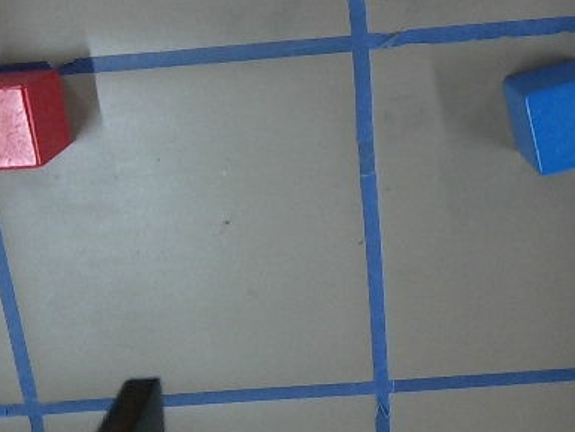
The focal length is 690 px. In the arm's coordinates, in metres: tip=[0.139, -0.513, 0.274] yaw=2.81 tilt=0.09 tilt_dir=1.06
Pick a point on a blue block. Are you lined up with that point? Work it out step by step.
Blue block: pixel (562, 103)
Where the gripper would land: (345, 143)
Gap right in the image ~ 0.116 m
Gap up in the image ~ 0.031 m
Image right, in the arm's axes = (cos(yaw), sin(yaw)) = (cos(2.81), sin(2.81)) = (-0.946, 0.326)
Image up, in the arm's axes = (-sin(yaw), cos(yaw)) = (-0.326, -0.946)
Move = gap right * image right + gap up * image up = 0.116 * (-0.946, 0.326) + 0.031 * (-0.326, -0.946) = (-0.120, 0.008) m
New position = tip + move = (0.139, -0.513) + (-0.120, 0.008) = (0.019, -0.505) m
Distance to move = sqrt((-0.120)**2 + 0.008**2) = 0.120 m
Lined up (within 0.02 m)? 0.120 >= 0.02, so no
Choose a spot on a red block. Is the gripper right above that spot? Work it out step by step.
Red block: pixel (8, 124)
Where the gripper would land: (345, 143)
Gap right in the image ~ -0.186 m
Gap up in the image ~ 0.025 m
Image right, in the arm's axes = (cos(yaw), sin(yaw)) = (cos(2.81), sin(2.81)) = (-0.946, 0.326)
Image up, in the arm's axes = (-sin(yaw), cos(yaw)) = (-0.326, -0.946)
Move = gap right * image right + gap up * image up = -0.186 * (-0.946, 0.326) + 0.025 * (-0.326, -0.946) = (0.168, -0.084) m
New position = tip + move = (0.139, -0.513) + (0.168, -0.084) = (0.307, -0.597) m
Distance to move = sqrt(0.168**2 + (-0.084)**2) = 0.188 m
Lined up (within 0.02 m)? 0.188 >= 0.02, so no
